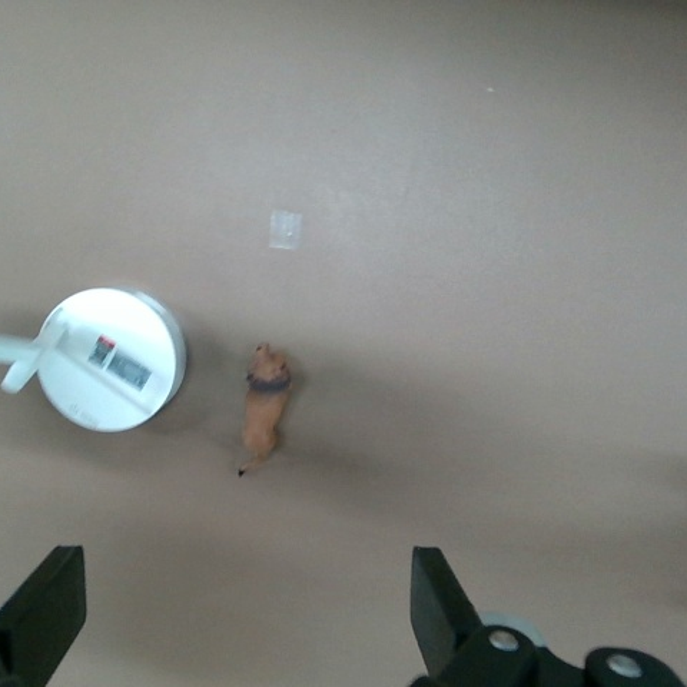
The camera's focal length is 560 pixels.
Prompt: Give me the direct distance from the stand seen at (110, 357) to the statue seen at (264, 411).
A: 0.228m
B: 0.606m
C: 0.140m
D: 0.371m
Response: C

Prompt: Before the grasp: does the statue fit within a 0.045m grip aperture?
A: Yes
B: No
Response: A

